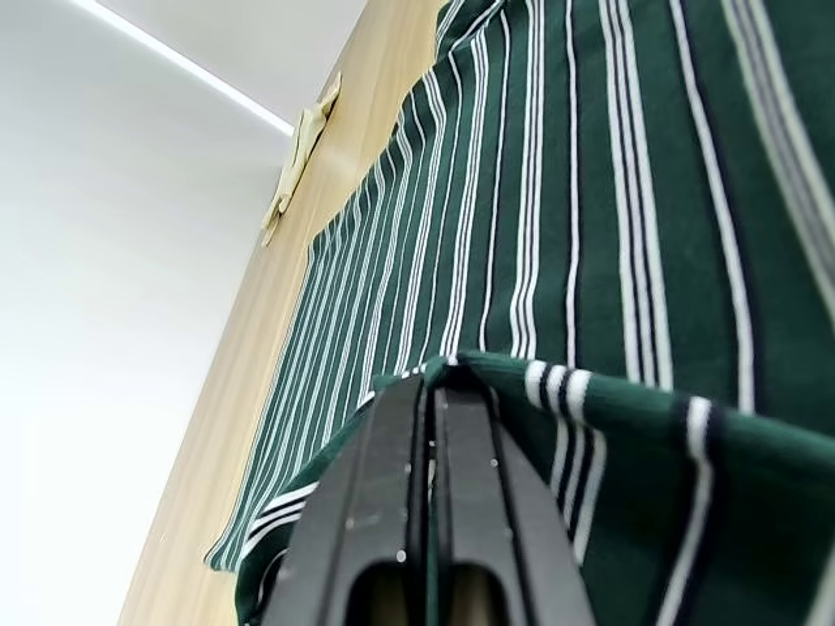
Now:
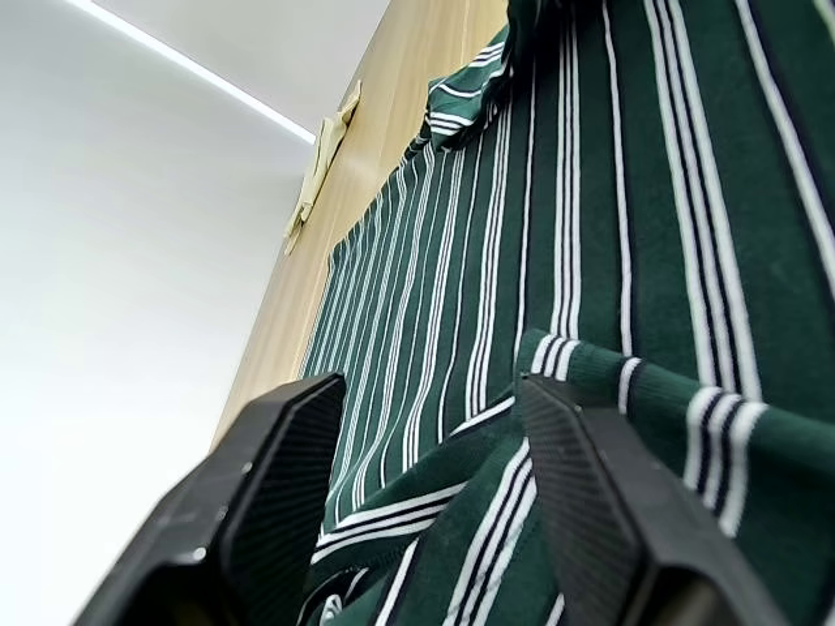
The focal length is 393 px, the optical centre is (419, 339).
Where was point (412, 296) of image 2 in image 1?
[391, 283]
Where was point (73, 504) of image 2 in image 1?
[41, 494]
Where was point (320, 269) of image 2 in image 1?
[299, 260]
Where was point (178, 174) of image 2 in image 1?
[152, 161]
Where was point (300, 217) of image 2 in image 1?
[278, 208]
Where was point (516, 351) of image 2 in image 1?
[482, 327]
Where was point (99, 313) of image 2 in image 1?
[69, 301]
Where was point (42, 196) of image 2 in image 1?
[10, 180]
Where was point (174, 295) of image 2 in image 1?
[146, 284]
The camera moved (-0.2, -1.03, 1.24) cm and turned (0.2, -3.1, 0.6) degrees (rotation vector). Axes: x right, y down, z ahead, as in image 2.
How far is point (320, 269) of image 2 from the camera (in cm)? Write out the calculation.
In image 1: (299, 260)
Lens distortion: small
With the camera's turn undone = (299, 260) rotated by (-0.2, 3.1, -0.6) degrees = (321, 264)
Parallax in y = 264 − 269 = -5 px, too small to triangulate
Depth ≈ 49.8 cm
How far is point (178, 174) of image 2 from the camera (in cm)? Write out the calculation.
In image 1: (152, 161)
Lens distortion: small
With the camera's turn undone = (152, 161) rotated by (-0.2, 3.1, -0.6) degrees = (181, 171)
Parallax in x = 181 − 178 = 3 px, too small to triangulate
Depth ≈ 80.2 cm
